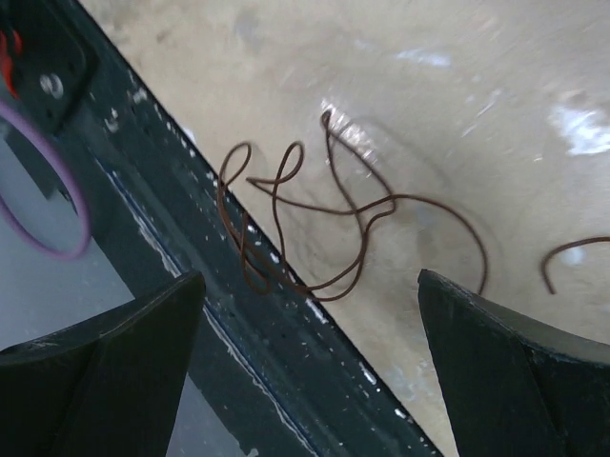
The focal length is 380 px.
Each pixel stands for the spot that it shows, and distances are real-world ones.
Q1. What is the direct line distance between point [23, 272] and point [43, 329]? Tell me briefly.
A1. My estimate is 0.052 metres.

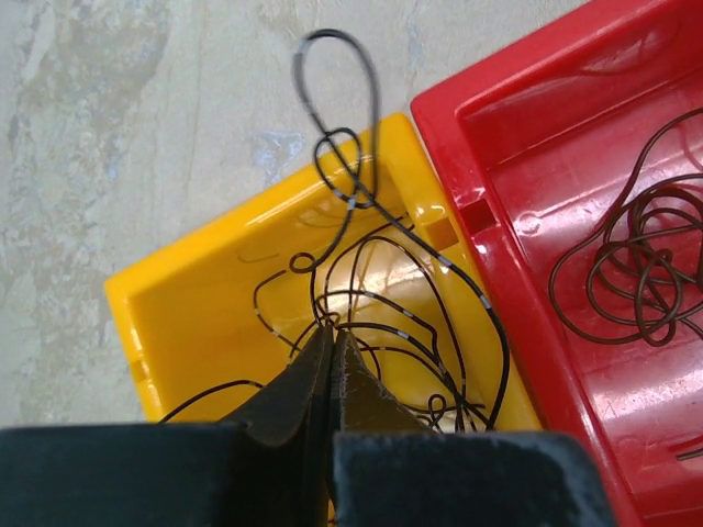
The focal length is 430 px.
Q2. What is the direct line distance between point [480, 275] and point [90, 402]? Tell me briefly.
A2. My estimate is 0.269 metres.

